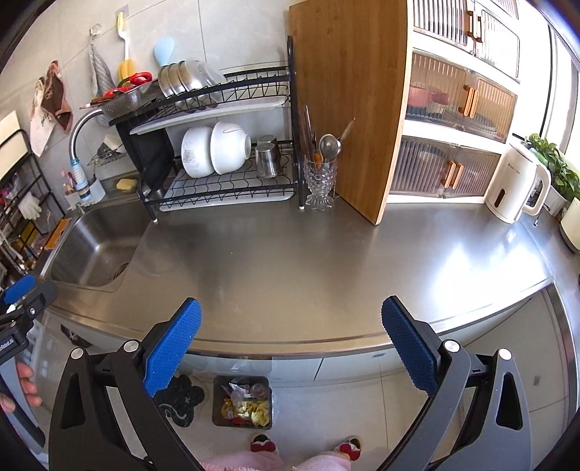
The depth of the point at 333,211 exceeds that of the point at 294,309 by 162 mm.
